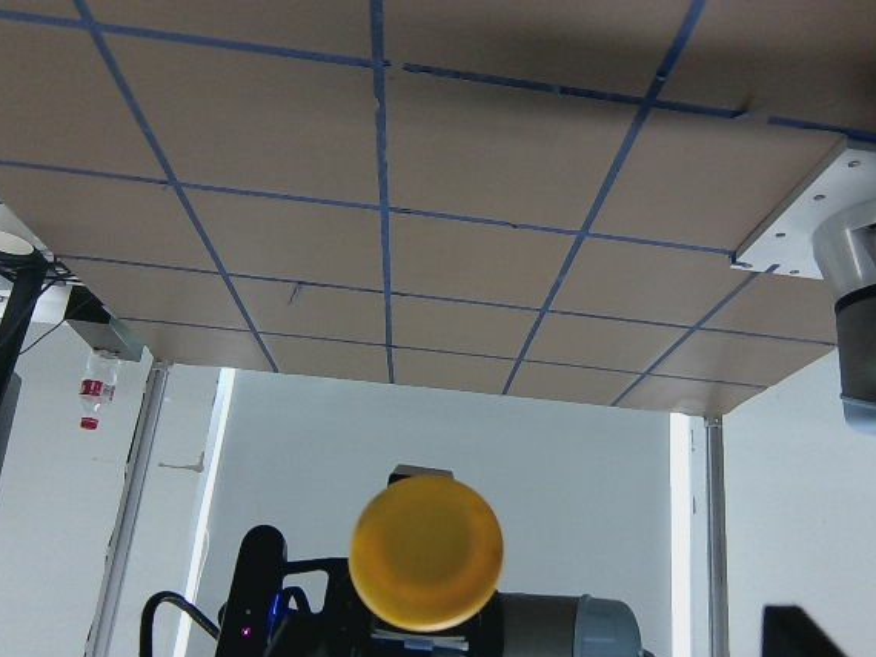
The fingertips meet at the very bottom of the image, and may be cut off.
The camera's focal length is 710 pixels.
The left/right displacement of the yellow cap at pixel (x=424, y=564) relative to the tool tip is 28 mm to the left.
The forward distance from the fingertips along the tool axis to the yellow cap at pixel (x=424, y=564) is 28 mm.
